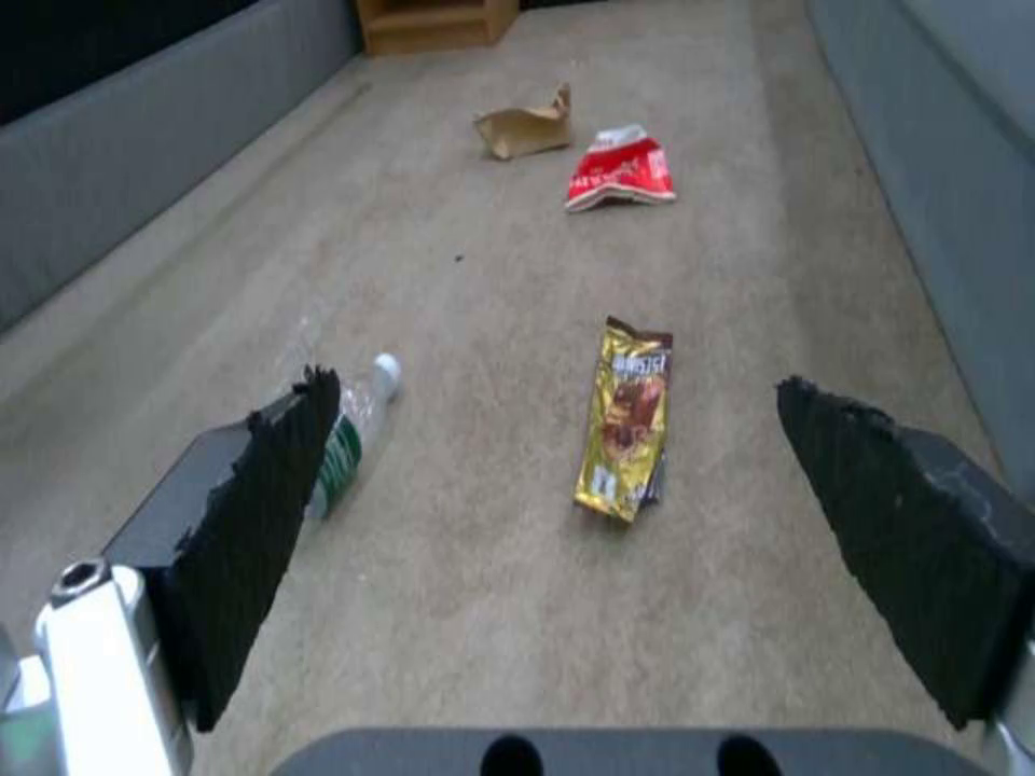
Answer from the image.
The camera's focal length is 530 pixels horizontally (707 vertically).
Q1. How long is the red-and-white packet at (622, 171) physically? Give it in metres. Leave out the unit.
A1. 0.142

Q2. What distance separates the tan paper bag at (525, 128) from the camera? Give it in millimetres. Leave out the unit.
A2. 934

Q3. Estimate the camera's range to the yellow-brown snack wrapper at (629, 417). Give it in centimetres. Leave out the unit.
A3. 50.5

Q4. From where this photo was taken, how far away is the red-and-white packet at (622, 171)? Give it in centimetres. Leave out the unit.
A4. 80.3

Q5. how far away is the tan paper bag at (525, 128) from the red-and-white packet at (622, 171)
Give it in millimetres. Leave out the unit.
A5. 220

